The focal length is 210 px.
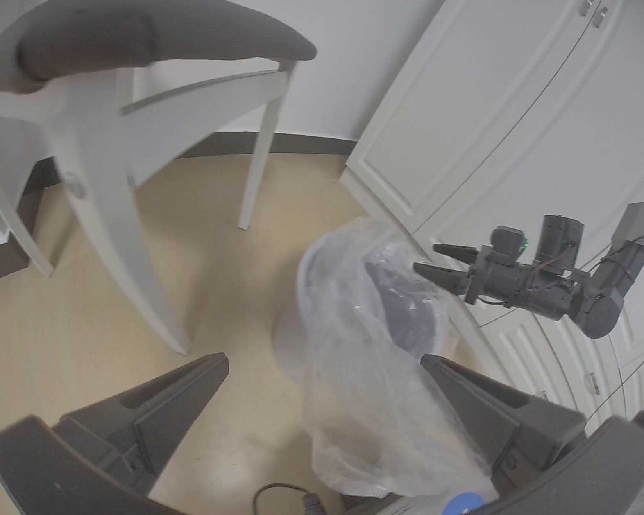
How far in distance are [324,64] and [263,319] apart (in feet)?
2.76

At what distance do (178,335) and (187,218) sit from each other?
0.34 m

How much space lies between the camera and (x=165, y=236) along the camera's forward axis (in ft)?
1.42

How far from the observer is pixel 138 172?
8.6cm

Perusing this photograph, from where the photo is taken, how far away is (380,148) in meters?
0.70

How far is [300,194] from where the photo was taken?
73.0cm

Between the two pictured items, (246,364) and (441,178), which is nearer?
(246,364)

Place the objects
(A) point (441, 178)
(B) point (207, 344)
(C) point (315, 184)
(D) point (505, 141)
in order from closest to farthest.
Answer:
(B) point (207, 344), (D) point (505, 141), (A) point (441, 178), (C) point (315, 184)

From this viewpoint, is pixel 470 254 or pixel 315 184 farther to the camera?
pixel 315 184

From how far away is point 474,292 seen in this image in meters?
0.24

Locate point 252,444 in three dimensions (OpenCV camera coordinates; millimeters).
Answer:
(-120, 323, 283)

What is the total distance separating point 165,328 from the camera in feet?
0.67

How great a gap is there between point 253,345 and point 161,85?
0.70m

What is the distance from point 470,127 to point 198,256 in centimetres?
78.9

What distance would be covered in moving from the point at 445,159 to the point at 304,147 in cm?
60.6

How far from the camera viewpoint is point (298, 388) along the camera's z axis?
1.236 feet

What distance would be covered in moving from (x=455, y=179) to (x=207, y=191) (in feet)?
2.42

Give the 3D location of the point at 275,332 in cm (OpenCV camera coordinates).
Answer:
(-9.3, 15.1, 41.0)

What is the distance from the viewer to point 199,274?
42.4cm

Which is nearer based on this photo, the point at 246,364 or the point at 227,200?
the point at 246,364

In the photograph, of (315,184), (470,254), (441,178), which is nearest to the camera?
(470,254)

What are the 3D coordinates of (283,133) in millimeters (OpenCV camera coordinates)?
(-154, -500, 773)

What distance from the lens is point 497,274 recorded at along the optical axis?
0.742 feet
